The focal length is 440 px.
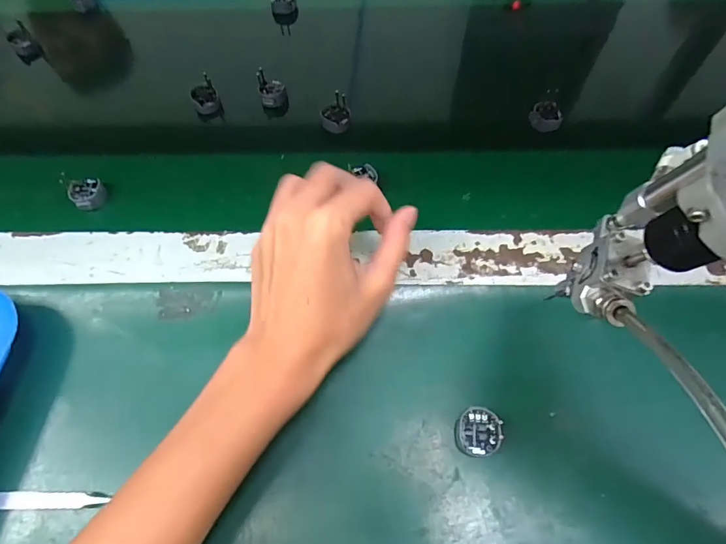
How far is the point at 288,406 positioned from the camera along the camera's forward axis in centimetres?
24.0

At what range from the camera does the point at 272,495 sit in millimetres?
268

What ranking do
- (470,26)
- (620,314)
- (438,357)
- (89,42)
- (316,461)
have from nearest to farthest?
(620,314) → (316,461) → (438,357) → (470,26) → (89,42)

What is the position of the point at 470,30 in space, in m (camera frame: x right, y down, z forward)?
(0.162, -0.364, 0.669)

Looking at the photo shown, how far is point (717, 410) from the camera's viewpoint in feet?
0.449

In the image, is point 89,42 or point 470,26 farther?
point 89,42

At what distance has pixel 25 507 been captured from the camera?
0.265m

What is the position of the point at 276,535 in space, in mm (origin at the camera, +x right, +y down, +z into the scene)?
(-51, 155, 260)

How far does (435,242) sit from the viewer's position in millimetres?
345

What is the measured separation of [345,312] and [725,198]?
0.175 m

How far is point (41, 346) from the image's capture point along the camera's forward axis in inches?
12.35

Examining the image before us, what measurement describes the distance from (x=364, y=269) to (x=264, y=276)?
0.194 feet

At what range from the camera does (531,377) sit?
29.6 cm

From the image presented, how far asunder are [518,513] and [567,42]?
686 mm

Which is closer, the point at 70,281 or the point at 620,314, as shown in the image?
the point at 620,314

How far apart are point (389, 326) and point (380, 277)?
5.7cm

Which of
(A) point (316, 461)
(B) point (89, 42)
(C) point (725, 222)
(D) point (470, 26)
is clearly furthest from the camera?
(B) point (89, 42)

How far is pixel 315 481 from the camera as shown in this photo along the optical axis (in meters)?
0.274

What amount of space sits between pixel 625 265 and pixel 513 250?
156mm

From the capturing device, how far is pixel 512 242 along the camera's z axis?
34.6cm

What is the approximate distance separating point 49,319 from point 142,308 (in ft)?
0.231

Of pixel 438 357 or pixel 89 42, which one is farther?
pixel 89 42

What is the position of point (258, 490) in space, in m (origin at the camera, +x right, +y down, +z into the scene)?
(-0.063, 0.132, 0.267)
